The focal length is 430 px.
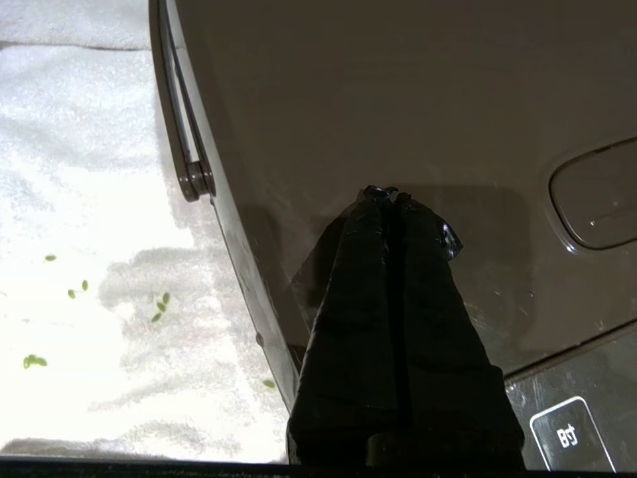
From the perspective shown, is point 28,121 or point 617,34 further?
point 28,121

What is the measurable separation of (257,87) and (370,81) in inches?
1.84

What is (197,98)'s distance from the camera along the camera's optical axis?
0.177m

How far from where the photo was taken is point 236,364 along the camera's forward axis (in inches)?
12.41

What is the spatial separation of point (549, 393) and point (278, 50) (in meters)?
0.162

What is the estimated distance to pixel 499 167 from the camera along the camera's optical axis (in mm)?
175

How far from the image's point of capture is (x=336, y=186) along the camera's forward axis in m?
0.164

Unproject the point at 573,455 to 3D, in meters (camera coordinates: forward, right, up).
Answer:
(0.124, 0.077, -0.065)

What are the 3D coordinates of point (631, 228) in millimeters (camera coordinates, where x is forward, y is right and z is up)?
(172, 131, 5)

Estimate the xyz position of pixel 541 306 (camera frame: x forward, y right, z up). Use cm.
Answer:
(15.5, 8.3, -2.5)

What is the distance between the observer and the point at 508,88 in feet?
0.611

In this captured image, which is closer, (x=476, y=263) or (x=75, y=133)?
(x=476, y=263)

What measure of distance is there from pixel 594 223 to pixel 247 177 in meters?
0.142

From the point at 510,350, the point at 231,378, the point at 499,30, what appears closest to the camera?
the point at 510,350

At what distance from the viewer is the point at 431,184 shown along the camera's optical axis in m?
0.169

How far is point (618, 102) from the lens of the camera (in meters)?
0.191

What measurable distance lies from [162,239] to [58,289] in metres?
0.082

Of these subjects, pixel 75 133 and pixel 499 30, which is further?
pixel 75 133

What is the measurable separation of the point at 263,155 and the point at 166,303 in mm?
203

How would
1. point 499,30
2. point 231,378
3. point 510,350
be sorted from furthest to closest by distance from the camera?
point 231,378 → point 499,30 → point 510,350

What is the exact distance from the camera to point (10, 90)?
0.376 meters

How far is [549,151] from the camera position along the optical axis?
0.179m

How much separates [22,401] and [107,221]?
0.138 metres
